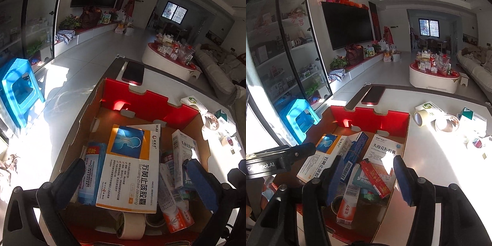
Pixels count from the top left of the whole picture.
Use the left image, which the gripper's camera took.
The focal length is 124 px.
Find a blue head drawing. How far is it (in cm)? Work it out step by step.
Location: (131, 141)
Edges: (115, 137), (139, 146)
Apparent size = √((139 - 115)² + (146 - 137)²) = 26 px
Physical size ≈ 3.7 cm
Depth = focal length × physical size / apparent size = 124 × 3.7 / 26 = 17.6 cm
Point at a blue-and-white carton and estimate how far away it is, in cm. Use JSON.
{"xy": [92, 171], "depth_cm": 16.0}
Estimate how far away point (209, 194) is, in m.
0.061
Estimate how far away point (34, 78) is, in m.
0.596
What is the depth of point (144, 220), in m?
0.129
